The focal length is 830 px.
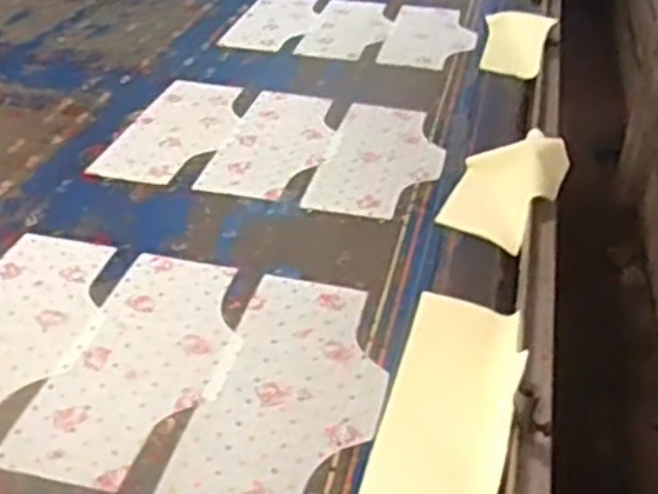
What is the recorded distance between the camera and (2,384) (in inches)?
32.26

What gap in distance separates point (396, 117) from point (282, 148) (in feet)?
0.720

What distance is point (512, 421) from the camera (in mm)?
753

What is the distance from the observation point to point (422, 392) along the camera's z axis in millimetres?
817

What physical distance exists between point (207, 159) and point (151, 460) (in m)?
0.561

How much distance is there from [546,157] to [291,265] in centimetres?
39.5

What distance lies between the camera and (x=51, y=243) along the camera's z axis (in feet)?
3.323

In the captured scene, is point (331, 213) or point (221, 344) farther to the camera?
point (331, 213)

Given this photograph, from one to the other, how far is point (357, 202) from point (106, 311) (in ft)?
1.209

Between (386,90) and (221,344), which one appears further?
(386,90)

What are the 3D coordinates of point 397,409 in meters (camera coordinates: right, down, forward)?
(0.066, 0.154, 0.803)

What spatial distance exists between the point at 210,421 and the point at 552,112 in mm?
887

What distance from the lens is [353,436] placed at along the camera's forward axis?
772mm

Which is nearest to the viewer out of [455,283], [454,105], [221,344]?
[221,344]

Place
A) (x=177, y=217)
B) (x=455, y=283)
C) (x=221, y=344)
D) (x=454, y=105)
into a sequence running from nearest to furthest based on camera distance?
(x=221, y=344), (x=455, y=283), (x=177, y=217), (x=454, y=105)

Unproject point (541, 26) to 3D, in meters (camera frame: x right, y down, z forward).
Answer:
(0.403, -0.418, 1.567)

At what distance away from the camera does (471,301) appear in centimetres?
94.0

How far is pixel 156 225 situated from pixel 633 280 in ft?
6.717

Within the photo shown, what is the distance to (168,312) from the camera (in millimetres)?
912

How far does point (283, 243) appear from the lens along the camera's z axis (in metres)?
1.031

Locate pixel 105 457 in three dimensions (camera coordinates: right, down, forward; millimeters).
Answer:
(-200, 188, 747)

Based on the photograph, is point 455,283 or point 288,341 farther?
point 455,283

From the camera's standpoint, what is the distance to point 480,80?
145.8 cm
